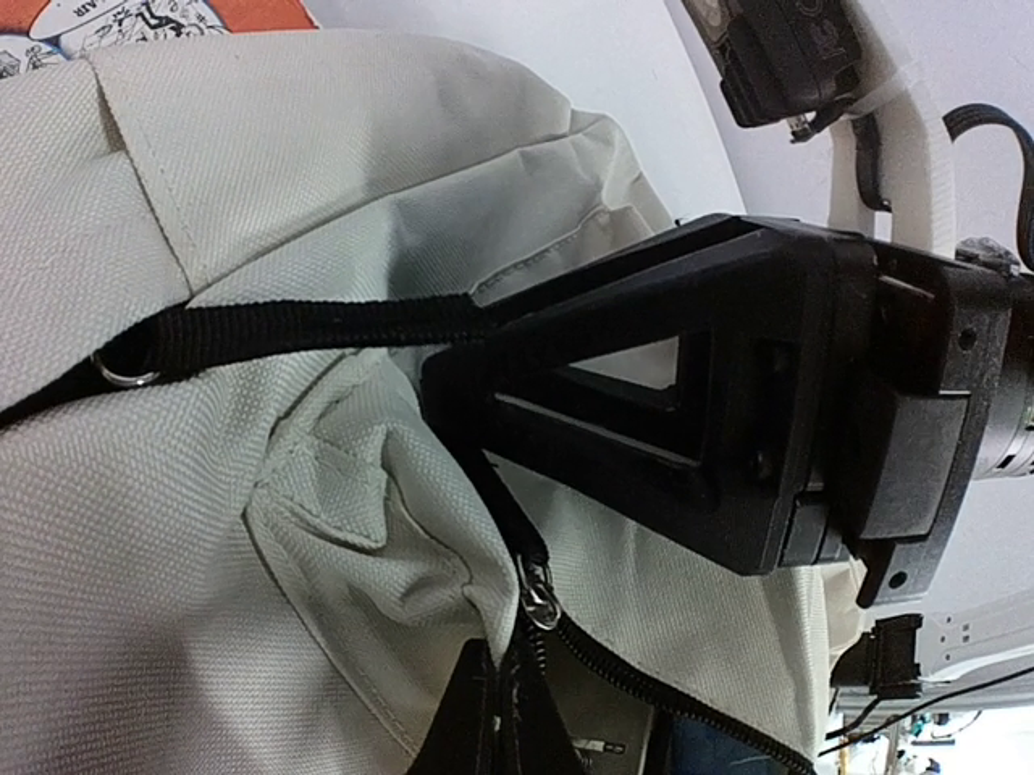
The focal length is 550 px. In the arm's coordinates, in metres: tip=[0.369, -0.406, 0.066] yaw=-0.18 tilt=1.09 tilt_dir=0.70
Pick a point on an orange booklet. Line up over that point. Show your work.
Orange booklet: pixel (81, 31)
Spot straight below the gripper: (486, 652)
Offset right in the image ≈ -0.099 m
Offset up in the image ≈ 0.112 m
Image right, in the arm's axes = (cos(yaw), sin(yaw)) = (cos(-0.18), sin(-0.18)) = (0.984, -0.179)
Image up, in the arm's axes = (-sin(yaw), cos(yaw)) = (0.179, 0.984)
Move = offset right * image right + offset up * image up = -0.099 * (0.984, -0.179) + 0.112 * (0.179, 0.984) = (-0.077, 0.128) m
Target = tip + move = (0.369, -0.406) + (-0.077, 0.128) = (0.292, -0.278) m
Distance to move = sqrt((-0.077)^2 + 0.128^2) = 0.149 m
Lined up to begin with (within 0.02 m)? 0.149 >= 0.02, so no
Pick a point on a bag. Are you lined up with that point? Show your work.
Bag: pixel (256, 573)
Spot straight below the gripper: (486, 652)
Offset right in the image ≈ -0.038 m
Offset up in the image ≈ 0.014 m
Image right, in the arm's axes = (cos(yaw), sin(yaw)) = (cos(-0.18), sin(-0.18)) = (0.984, -0.179)
Image up, in the arm's axes = (-sin(yaw), cos(yaw)) = (0.179, 0.984)
Move = offset right * image right + offset up * image up = -0.038 * (0.984, -0.179) + 0.014 * (0.179, 0.984) = (-0.035, 0.021) m
Target = tip + move = (0.369, -0.406) + (-0.035, 0.021) = (0.334, -0.385) m
Distance to move = sqrt((-0.035)^2 + 0.021^2) = 0.041 m
Lined up (within 0.02 m)? 0.041 >= 0.02, so no
